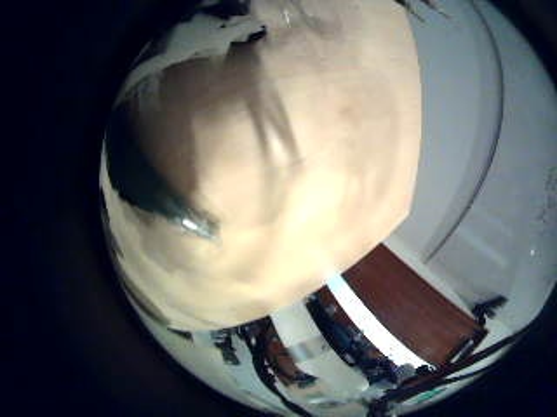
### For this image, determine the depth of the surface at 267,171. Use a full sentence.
The range from the camera to the surface at 267,171 is 0.078 metres.

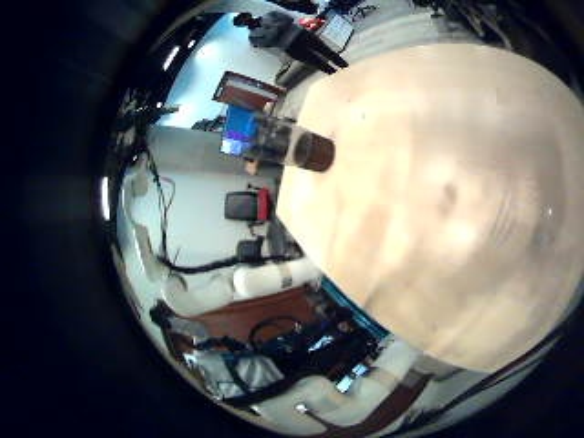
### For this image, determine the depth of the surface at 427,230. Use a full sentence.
The range from the camera to the surface at 427,230 is 0.228 metres.

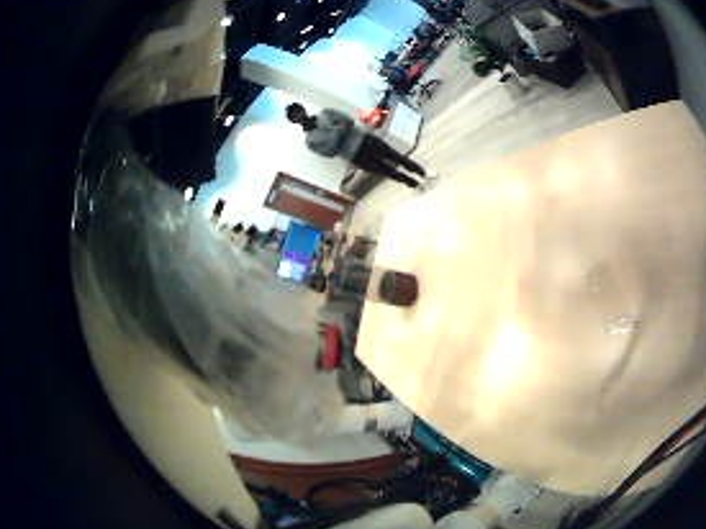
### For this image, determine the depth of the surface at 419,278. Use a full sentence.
The range from the camera to the surface at 419,278 is 0.608 metres.

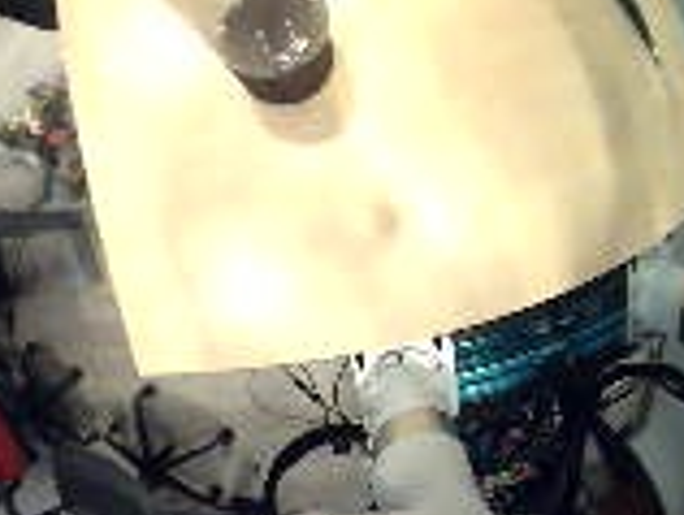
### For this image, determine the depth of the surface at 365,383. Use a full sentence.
The range from the camera to the surface at 365,383 is 0.462 metres.

